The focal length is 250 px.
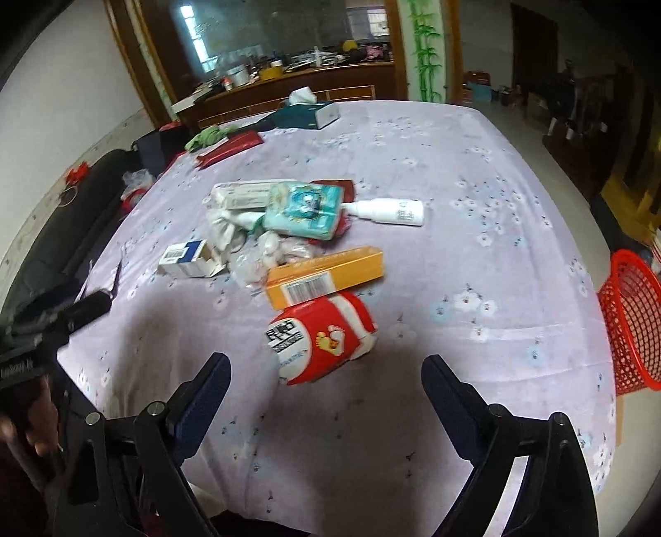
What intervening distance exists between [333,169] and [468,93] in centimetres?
411.2

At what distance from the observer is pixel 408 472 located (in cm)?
14.0

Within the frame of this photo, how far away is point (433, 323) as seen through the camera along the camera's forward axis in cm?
21.0

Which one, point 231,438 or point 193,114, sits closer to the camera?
point 231,438

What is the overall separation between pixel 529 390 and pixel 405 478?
128mm

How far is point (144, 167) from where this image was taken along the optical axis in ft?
3.462

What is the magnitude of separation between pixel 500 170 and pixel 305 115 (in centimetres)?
43.1

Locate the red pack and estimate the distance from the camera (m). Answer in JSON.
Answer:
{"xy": [322, 339], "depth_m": 0.194}

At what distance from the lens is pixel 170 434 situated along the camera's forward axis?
0.058 meters

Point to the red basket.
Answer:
(632, 326)

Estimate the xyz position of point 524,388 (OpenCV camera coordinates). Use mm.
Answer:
(168, 88, 153)

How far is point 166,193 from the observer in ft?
1.616

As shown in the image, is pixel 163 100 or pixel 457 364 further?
pixel 163 100

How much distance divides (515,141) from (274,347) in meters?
3.053

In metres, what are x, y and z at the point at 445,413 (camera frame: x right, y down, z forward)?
(0.045, 0.049, 0.080)

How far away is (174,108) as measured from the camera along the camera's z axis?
997mm

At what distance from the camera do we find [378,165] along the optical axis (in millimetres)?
374

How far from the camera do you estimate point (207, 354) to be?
9.19 inches

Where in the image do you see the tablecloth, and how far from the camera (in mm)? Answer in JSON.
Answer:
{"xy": [475, 174], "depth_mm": 326}

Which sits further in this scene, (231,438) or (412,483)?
(231,438)
